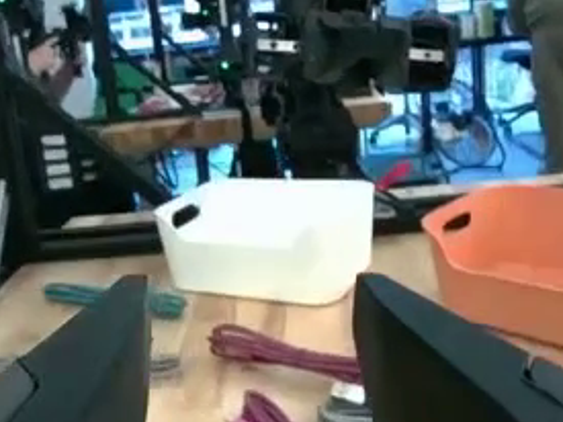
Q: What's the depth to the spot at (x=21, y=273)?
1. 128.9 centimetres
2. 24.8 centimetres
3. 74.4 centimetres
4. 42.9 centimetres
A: 3
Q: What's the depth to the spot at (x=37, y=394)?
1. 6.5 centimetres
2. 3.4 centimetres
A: 1
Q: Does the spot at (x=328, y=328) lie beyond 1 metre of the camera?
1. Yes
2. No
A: 2
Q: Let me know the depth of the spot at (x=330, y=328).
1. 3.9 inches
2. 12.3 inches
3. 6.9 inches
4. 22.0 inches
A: 4
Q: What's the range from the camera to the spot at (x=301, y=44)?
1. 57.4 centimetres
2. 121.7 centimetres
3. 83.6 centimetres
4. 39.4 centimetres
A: 1
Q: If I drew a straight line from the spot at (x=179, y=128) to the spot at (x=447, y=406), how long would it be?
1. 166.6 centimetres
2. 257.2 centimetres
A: 1
